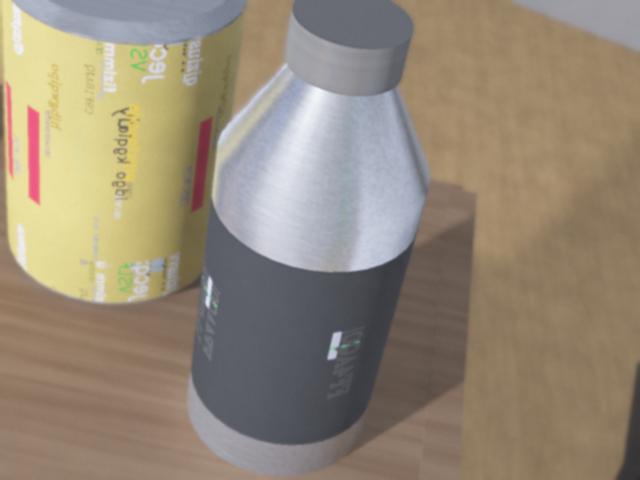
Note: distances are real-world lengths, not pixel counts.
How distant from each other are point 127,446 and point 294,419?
55 millimetres

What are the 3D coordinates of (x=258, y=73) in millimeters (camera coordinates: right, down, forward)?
(-153, -414, 2714)

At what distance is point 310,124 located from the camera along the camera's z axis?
0.265m

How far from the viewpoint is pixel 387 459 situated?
34.3cm

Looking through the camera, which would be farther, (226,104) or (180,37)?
(226,104)

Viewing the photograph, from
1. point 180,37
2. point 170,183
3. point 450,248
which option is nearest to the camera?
point 180,37

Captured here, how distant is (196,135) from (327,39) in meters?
0.096

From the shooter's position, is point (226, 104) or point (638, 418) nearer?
point (226, 104)

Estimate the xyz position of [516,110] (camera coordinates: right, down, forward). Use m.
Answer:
(0.500, -0.329, 2.775)

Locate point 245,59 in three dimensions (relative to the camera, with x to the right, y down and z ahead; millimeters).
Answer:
(-188, -456, 2755)

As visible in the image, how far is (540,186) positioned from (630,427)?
1.615 m

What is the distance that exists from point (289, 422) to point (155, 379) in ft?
0.193

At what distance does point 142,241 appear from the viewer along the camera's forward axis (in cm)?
35.5

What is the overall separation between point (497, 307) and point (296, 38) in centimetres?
196.6

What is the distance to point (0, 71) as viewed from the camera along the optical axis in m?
2.541

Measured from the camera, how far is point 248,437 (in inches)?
12.66

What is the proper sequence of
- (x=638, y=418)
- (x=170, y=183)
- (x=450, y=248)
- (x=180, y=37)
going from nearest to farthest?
(x=180, y=37)
(x=170, y=183)
(x=450, y=248)
(x=638, y=418)

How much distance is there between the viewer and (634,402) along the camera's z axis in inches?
38.71

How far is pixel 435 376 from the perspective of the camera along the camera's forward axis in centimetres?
37.3

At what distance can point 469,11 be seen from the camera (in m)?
3.155

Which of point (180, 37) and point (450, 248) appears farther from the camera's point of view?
point (450, 248)

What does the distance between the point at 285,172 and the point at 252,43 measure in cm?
260.6

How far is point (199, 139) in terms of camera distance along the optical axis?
34.1 centimetres
